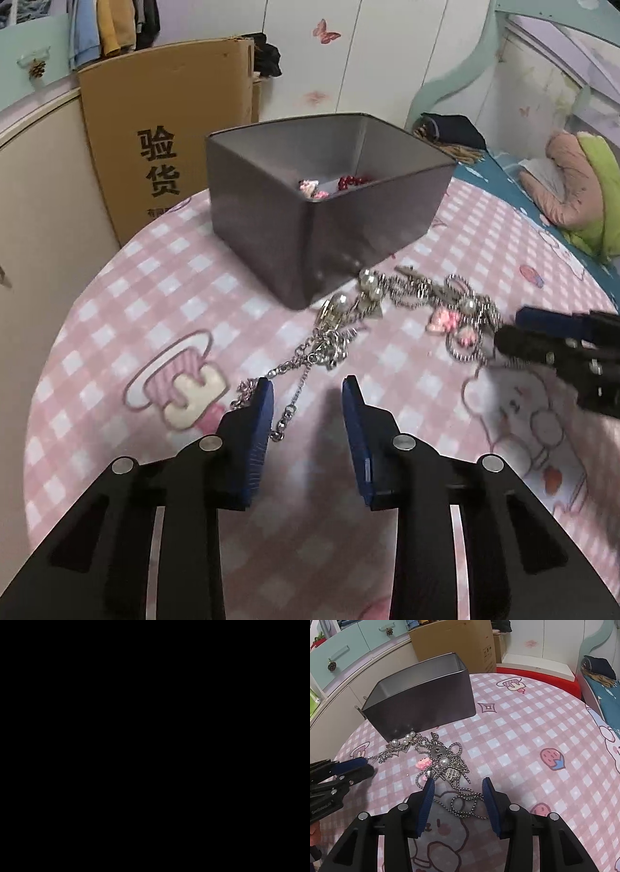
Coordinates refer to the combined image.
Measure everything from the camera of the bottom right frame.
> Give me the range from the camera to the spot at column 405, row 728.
17.6 centimetres.
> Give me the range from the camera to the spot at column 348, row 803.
13.6 centimetres.
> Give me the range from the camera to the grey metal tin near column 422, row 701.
15.1 centimetres.
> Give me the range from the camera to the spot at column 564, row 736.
14.0 centimetres.
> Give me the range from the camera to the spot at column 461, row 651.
63.8 centimetres.
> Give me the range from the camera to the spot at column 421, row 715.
16.7 centimetres.
